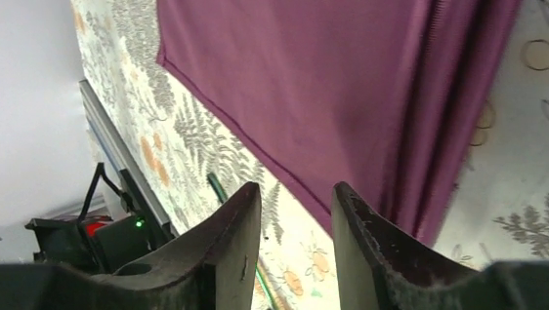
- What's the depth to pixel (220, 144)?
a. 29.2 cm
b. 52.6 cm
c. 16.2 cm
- a
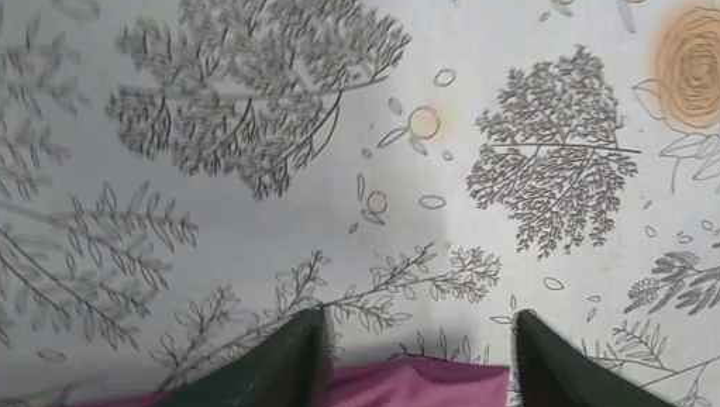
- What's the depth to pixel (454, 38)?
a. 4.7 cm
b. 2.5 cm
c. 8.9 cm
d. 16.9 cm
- d
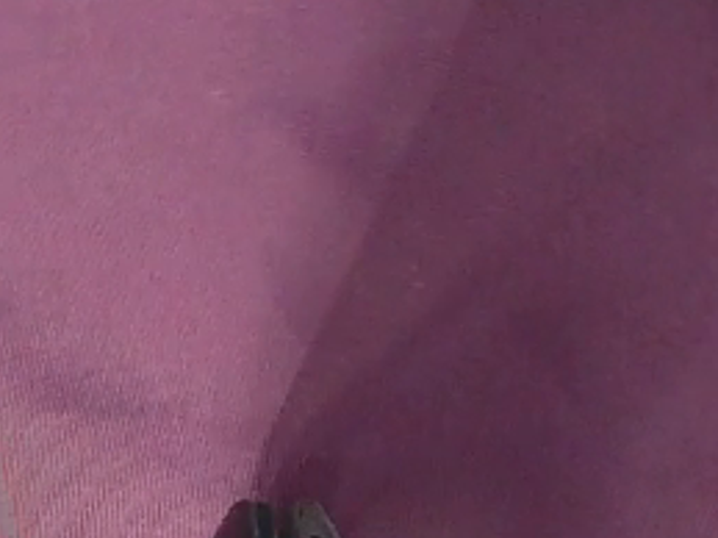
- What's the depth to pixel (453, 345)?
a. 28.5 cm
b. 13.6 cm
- b
